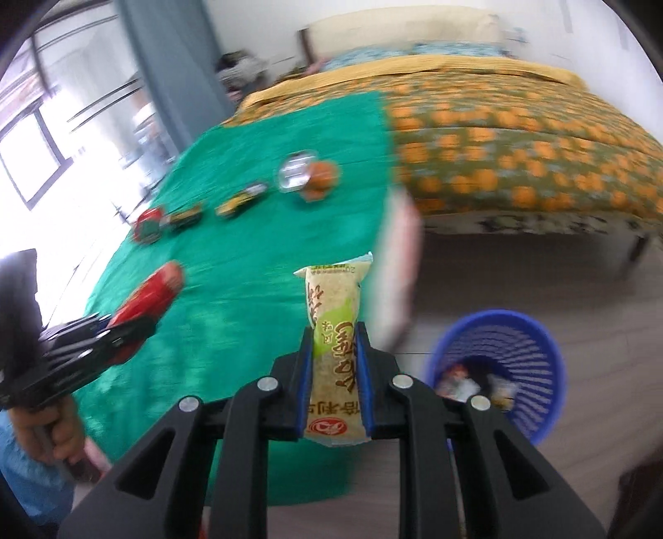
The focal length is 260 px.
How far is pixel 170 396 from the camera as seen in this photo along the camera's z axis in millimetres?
186

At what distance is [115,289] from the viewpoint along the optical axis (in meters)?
0.351

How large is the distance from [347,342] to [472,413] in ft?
0.195

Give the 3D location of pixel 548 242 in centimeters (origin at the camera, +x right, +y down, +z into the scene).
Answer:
(76.9, -11.4, 65.5)

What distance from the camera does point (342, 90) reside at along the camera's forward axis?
728 millimetres

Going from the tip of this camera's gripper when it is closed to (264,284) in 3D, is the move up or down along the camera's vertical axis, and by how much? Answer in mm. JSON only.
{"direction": "up", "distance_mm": 27}

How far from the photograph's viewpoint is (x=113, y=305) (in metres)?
0.319

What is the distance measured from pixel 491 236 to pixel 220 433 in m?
0.924

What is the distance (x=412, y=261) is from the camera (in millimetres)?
237

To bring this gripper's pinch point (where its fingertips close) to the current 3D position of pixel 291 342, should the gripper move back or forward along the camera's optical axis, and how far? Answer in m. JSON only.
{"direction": "forward", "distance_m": 0.064}

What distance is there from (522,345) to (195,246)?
1.907ft

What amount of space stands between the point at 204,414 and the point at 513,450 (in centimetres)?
9.1

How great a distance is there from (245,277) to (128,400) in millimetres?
207

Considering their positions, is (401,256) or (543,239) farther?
(543,239)

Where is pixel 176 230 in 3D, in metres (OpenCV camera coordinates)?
(-0.277, -0.079, 0.394)

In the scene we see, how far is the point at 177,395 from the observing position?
186 millimetres

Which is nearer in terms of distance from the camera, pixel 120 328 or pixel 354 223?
pixel 120 328

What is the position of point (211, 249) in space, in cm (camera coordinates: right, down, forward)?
(-16.1, -3.4, 31.6)

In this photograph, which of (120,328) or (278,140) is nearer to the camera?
(120,328)

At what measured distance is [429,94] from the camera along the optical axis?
51.0cm

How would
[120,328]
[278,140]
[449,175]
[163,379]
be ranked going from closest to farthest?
[120,328], [163,379], [449,175], [278,140]

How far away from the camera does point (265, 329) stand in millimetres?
208

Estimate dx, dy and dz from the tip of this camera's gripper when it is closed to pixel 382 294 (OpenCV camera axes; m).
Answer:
(0.040, -0.021, 0.073)

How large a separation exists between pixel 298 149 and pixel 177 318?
378 millimetres

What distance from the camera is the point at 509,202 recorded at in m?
0.391

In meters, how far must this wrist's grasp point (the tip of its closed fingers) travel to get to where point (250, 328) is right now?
0.111

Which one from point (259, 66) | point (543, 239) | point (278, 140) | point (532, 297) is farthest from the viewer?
point (259, 66)
